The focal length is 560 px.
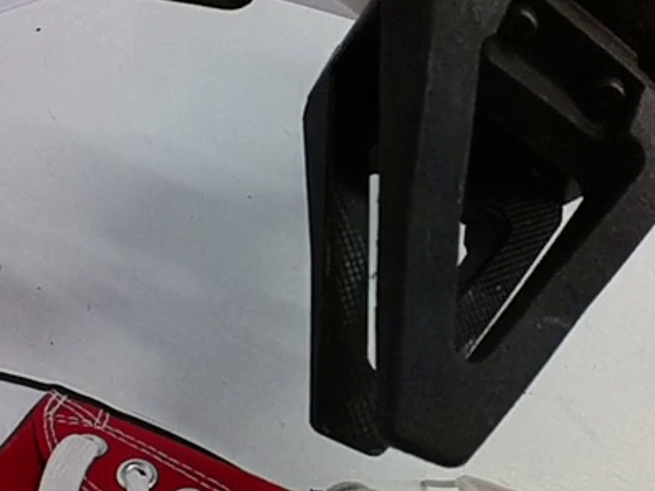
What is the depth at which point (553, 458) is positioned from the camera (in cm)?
19.9

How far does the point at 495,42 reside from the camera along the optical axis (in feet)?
0.29

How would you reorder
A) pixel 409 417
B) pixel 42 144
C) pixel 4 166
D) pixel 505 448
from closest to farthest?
pixel 409 417 < pixel 505 448 < pixel 4 166 < pixel 42 144

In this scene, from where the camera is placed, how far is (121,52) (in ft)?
1.41

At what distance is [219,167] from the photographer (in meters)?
0.32

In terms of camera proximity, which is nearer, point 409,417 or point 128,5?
point 409,417

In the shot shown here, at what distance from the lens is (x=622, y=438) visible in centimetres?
21.0

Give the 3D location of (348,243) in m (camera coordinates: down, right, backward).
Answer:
(0.000, 0.004, -0.099)

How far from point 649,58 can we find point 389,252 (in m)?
0.06

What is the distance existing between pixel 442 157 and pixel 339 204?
0.03 metres

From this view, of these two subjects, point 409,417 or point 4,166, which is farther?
point 4,166

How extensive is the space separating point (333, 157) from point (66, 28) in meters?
0.46

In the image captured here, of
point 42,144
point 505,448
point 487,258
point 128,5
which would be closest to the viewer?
point 487,258

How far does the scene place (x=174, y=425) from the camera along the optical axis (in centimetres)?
18.6

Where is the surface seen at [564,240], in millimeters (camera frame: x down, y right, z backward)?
(-1, 42, -93)

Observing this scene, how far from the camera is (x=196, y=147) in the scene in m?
0.33

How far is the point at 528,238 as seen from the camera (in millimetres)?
111

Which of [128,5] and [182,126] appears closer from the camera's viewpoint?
[182,126]

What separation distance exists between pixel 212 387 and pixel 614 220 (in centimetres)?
15.7

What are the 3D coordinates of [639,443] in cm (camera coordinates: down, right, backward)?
(8.7, 13.5, -20.9)

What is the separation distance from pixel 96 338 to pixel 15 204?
0.10m

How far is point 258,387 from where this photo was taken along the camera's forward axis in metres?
0.21

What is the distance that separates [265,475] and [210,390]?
0.04 metres
